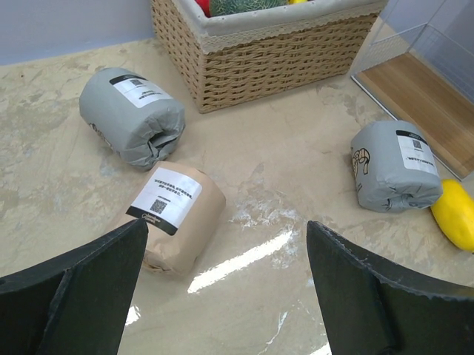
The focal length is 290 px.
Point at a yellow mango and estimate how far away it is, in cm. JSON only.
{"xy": [453, 211], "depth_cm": 43.6}
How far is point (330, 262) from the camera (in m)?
0.110
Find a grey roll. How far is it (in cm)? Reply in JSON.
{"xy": [130, 112], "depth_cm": 37.3}
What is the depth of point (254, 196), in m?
0.452
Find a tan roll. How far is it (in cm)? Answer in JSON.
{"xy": [180, 203], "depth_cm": 31.5}
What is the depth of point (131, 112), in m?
0.373
